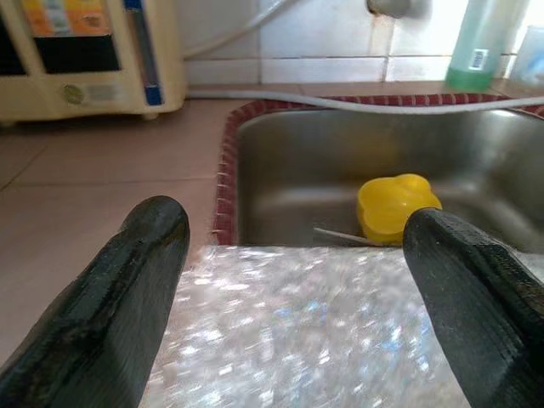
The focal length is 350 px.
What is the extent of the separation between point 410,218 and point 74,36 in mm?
338

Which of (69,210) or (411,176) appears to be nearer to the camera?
(69,210)

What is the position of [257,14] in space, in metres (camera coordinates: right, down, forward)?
(-0.019, -0.253, 0.454)

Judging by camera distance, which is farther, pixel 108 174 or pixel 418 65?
pixel 418 65

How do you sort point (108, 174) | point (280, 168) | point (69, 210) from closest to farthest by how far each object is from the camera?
point (69, 210) < point (108, 174) < point (280, 168)

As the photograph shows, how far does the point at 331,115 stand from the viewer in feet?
1.47

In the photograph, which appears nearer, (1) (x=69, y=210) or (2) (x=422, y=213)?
(2) (x=422, y=213)

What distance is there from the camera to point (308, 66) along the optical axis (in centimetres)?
50.0

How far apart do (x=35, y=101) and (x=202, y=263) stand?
303mm

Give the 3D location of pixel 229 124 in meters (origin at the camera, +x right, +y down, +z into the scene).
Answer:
(-0.049, -0.091, 0.390)

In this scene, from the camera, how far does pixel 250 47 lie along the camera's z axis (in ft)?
1.57

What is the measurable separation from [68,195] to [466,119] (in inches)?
18.81

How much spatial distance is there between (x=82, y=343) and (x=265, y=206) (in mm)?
418

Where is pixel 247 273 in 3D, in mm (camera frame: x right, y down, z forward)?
(-11, 29, 149)

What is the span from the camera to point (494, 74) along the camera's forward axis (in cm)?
48.0

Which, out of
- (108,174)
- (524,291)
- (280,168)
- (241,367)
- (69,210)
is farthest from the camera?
(280,168)

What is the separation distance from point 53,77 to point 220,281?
300mm

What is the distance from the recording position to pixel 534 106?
0.45m

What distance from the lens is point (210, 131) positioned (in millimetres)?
376

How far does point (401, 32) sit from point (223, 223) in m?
0.41

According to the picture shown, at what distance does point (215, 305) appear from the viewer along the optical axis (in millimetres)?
140

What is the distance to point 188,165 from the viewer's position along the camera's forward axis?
12.49 inches

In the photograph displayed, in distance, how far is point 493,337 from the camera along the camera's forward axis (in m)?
0.06
